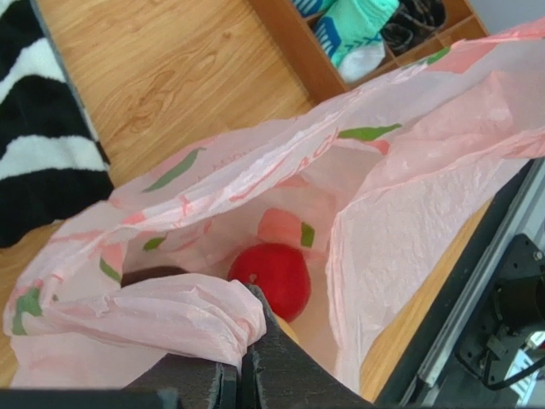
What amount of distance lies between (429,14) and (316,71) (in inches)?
6.42

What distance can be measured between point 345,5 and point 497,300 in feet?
1.225

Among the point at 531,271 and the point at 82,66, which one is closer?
the point at 82,66

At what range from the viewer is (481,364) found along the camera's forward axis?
22.84 inches

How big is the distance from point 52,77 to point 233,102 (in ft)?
0.606

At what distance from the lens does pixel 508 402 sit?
23.12 inches

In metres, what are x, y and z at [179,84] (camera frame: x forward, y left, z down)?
(0.520, 0.094, -0.120)

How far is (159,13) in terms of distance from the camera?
0.531 m

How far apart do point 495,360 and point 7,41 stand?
592 mm

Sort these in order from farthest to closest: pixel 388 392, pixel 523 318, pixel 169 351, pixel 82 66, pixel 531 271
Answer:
pixel 531 271 > pixel 523 318 > pixel 388 392 > pixel 82 66 > pixel 169 351

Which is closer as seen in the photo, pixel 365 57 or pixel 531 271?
pixel 365 57

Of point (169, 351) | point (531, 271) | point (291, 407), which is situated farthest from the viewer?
point (531, 271)

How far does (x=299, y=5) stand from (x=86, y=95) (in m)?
0.243

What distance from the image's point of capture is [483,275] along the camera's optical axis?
0.625m

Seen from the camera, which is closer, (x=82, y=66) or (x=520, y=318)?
(x=82, y=66)

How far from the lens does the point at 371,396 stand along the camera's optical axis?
1.699 ft

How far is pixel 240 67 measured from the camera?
558 mm

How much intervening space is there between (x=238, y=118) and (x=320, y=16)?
142mm

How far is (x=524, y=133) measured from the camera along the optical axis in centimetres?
28.1

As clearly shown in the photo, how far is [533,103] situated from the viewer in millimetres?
280

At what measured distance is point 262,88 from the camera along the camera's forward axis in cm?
56.3

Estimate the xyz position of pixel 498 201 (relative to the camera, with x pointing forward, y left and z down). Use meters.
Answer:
(0.686, -0.292, -0.003)

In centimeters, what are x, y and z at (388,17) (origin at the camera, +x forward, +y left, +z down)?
(55.2, -11.9, -19.3)
